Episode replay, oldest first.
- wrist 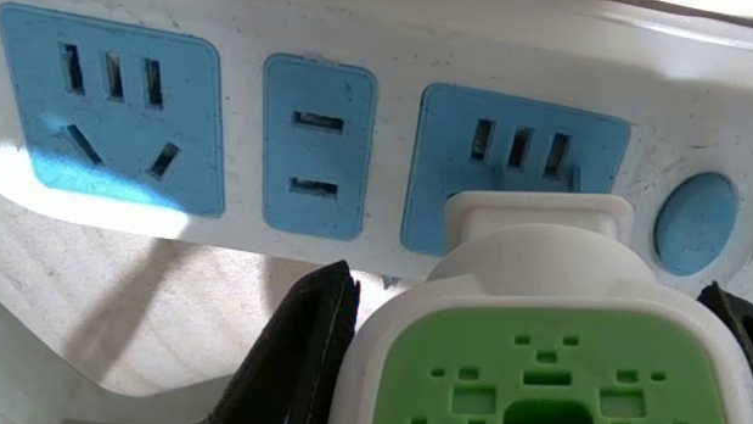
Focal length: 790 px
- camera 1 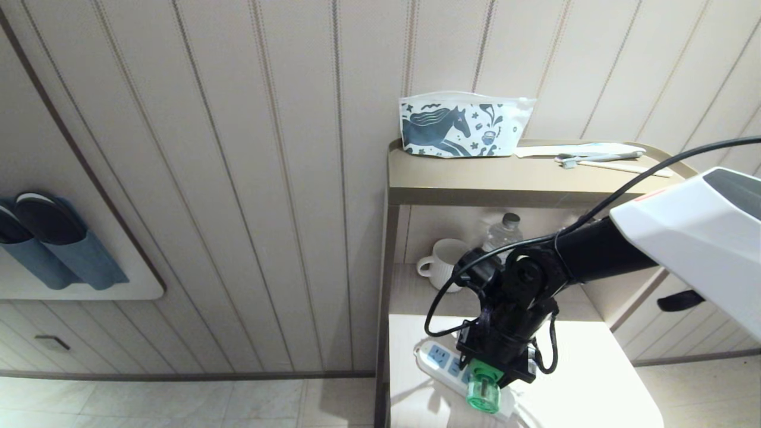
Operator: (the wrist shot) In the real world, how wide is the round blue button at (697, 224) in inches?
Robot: Somewhere near 0.6 inches.
